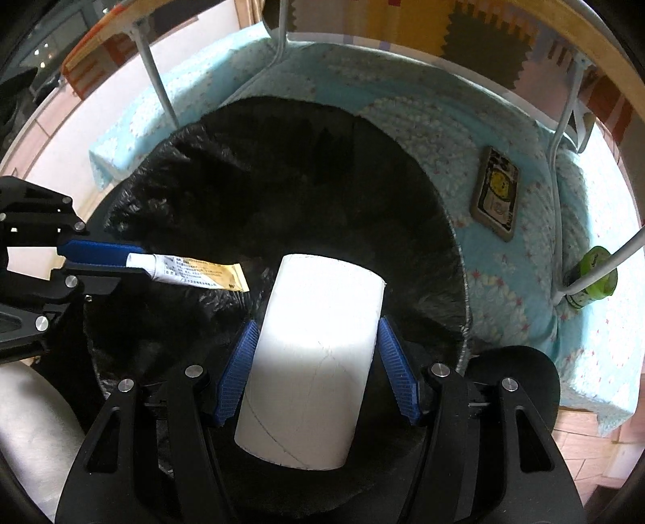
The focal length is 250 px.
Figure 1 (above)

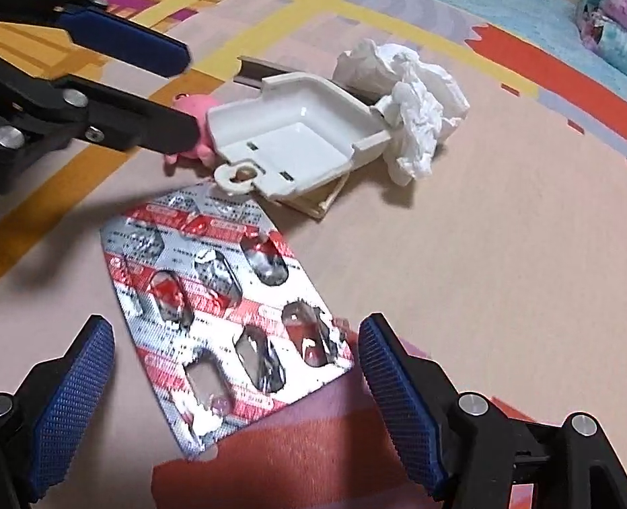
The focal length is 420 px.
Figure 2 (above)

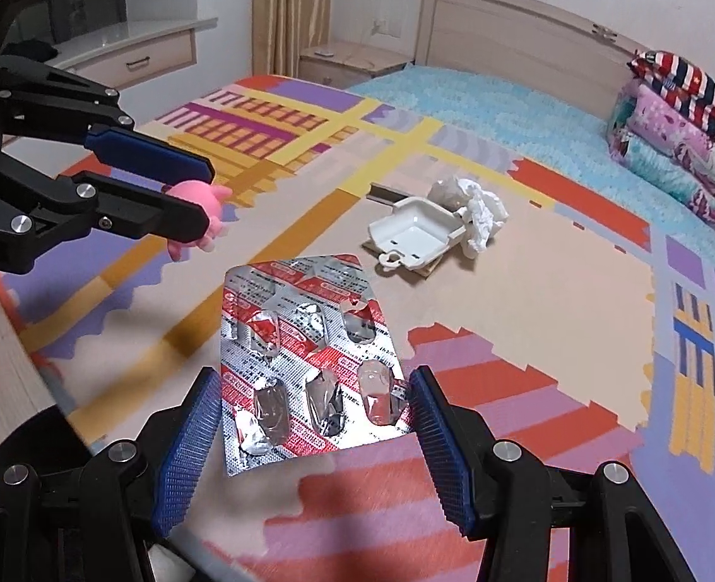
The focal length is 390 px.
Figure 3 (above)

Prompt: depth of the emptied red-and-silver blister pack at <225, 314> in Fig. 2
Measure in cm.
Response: About 12.6 cm from the camera.

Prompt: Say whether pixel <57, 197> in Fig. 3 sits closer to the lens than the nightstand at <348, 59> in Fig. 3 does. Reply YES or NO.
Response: YES.

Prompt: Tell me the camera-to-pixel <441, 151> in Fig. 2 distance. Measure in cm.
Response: Looks like 18.9 cm.

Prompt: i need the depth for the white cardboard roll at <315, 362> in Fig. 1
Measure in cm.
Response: The white cardboard roll at <315, 362> in Fig. 1 sits about 9.5 cm away.

